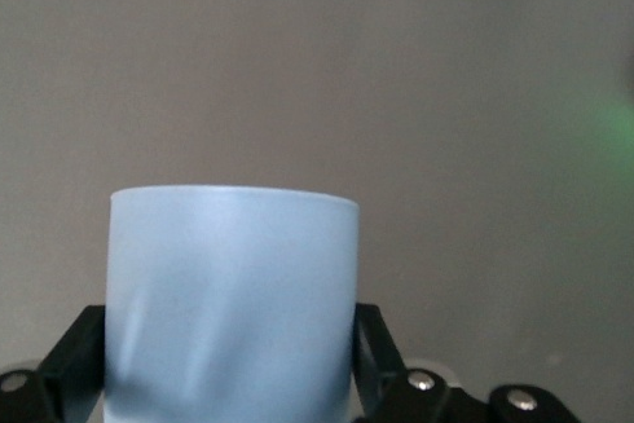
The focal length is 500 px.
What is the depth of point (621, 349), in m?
0.584
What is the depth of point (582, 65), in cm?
51.0
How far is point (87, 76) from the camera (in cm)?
50.7
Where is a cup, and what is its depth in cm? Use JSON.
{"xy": [232, 280], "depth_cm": 11.3}
